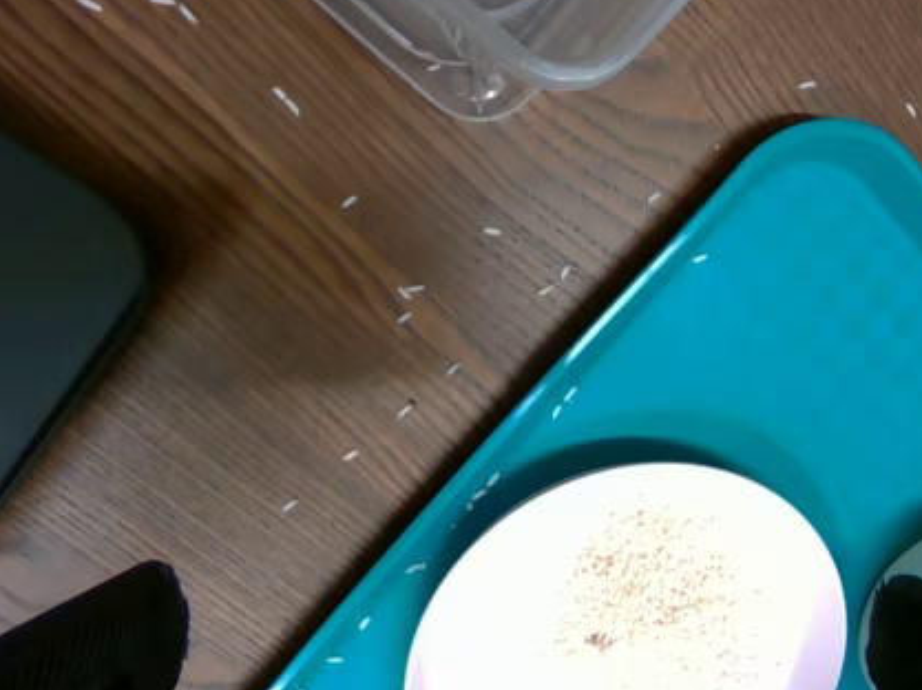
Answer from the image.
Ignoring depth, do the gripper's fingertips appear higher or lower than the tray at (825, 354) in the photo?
lower

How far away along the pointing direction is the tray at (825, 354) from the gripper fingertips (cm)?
~19.5 cm

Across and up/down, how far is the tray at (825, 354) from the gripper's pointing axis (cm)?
12.2 cm to the right, 6.0 cm down

